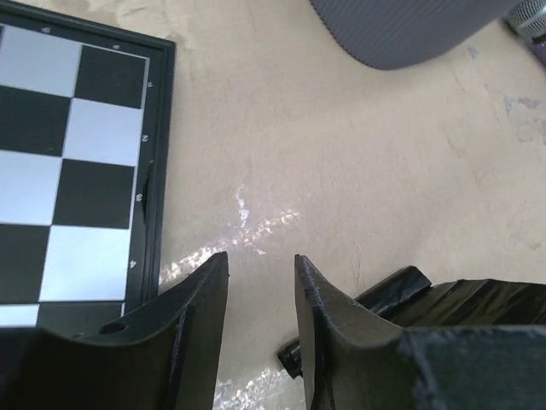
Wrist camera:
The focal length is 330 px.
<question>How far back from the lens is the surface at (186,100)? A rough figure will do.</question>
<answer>Approx. 9 inches</answer>
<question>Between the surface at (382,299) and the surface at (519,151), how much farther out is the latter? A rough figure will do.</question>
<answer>Approx. 5 inches</answer>
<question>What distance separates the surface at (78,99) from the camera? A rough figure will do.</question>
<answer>Approx. 7 inches</answer>
